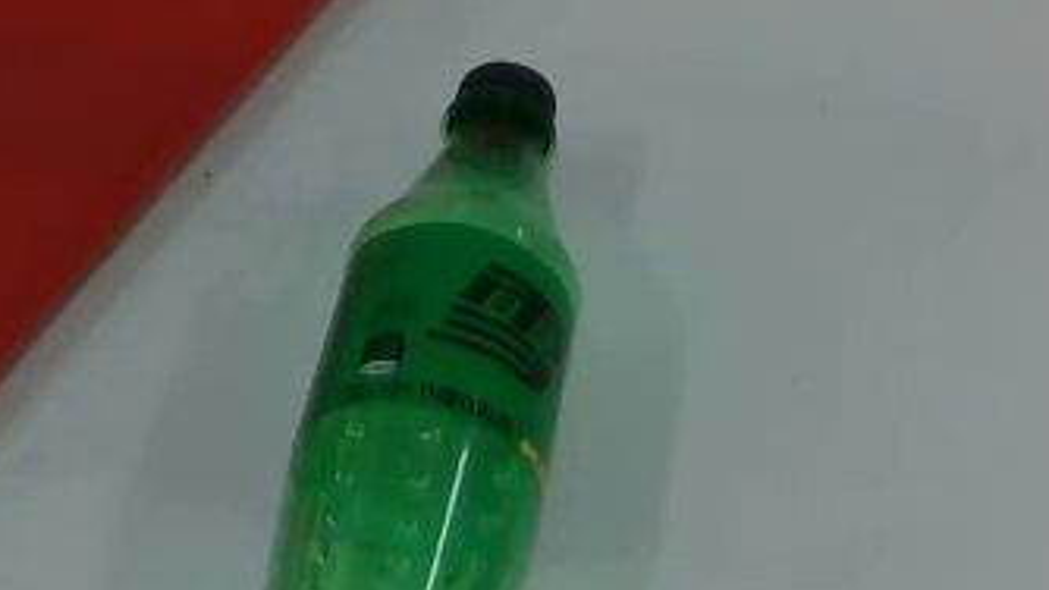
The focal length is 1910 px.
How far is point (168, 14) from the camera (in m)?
0.620
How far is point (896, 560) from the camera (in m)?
0.474
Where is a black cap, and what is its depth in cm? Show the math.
Location: (504, 95)
Opposite edges: (458, 94), (553, 114)
Span in the image = √((553 − 458)² + (114 − 94)²) = 97 px
Actual span ≈ 2.7 cm
Distance from the camera = focal length × actual span / span in the image = 1910 × 2.7 / 97 = 53.2 cm
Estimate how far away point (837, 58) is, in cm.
59.6
